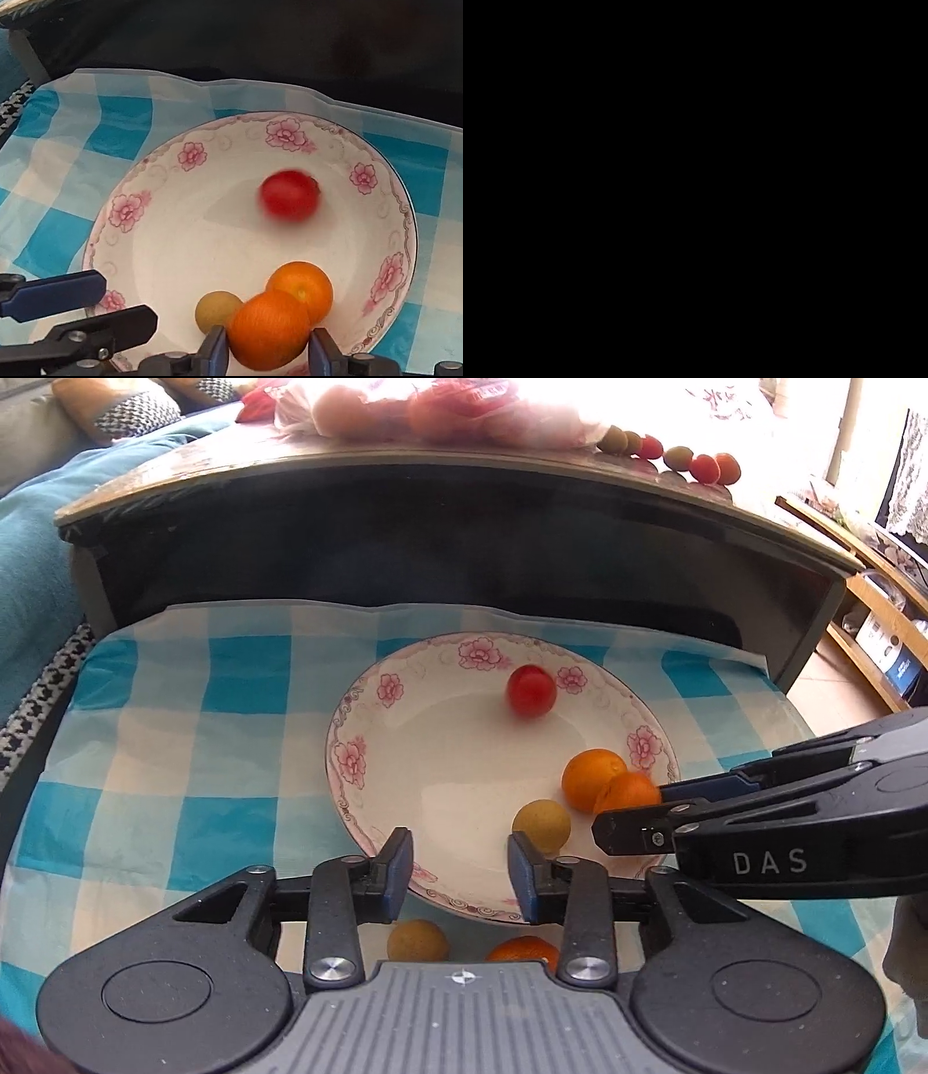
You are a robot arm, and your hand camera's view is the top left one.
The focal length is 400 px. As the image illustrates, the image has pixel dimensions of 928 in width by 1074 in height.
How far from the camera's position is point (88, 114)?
13.68 inches

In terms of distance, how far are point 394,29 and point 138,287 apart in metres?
0.207

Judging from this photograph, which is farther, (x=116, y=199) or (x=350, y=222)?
(x=116, y=199)

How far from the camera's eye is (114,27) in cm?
28.3

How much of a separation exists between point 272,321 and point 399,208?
102 millimetres

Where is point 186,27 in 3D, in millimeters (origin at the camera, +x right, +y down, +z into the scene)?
(-32, -110, 258)

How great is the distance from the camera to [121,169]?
0.314 metres

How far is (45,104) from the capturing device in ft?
1.202

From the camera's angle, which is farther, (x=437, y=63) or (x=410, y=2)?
(x=437, y=63)

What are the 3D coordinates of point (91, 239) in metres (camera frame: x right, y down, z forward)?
(-0.085, 0.029, 0.233)

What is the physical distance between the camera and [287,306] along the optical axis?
0.133 m

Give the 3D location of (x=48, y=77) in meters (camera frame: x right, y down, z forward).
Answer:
(-0.185, -0.116, 0.369)

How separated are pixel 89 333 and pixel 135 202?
122 mm

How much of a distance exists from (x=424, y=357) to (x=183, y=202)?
0.172 meters

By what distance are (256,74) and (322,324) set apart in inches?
6.67

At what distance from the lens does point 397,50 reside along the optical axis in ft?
0.677

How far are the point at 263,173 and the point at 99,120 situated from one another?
0.554 feet

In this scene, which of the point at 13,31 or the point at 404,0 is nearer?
the point at 404,0

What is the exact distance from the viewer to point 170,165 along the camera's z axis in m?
0.268

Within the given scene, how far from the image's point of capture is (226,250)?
23.3 cm

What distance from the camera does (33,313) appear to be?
0.170m

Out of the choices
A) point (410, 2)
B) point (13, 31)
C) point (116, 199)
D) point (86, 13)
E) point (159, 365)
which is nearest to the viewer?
point (159, 365)

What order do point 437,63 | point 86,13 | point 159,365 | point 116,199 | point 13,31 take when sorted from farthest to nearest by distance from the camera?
point 13,31 > point 86,13 > point 116,199 > point 437,63 > point 159,365
